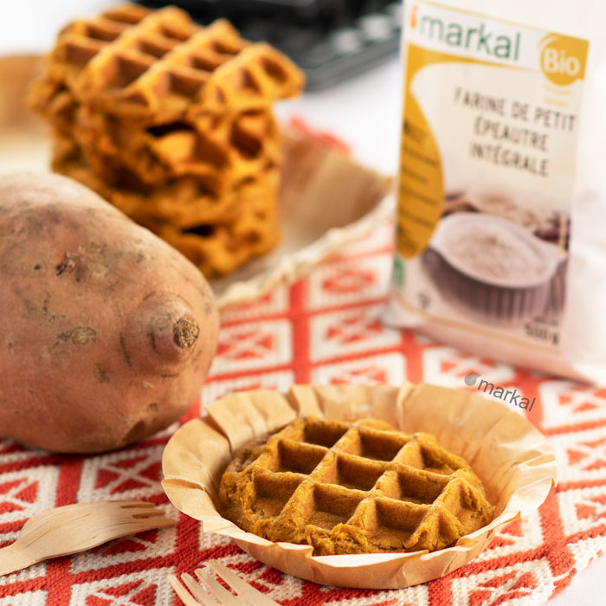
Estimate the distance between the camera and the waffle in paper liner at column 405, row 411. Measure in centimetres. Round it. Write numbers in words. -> Fifty-eight centimetres.
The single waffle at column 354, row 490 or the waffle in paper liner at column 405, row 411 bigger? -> The waffle in paper liner.
